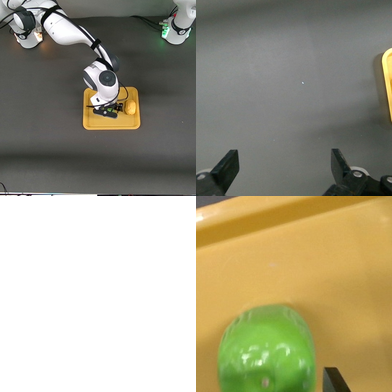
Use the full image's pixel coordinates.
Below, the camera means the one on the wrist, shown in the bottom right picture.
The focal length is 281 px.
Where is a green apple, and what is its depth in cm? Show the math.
Position in the image: (267, 373)
Opposite edges: (218, 367), (315, 362)
Apparent size = sqrt((315 - 218)**2 + (367 - 362)**2) = 97 px
Physical size ~ 5.8 cm
Distance = focal length * physical size / apparent size = 281 * 5.8 / 97 = 16.8 cm
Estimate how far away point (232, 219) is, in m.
0.202
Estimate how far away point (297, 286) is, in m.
0.221
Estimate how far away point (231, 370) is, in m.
0.162
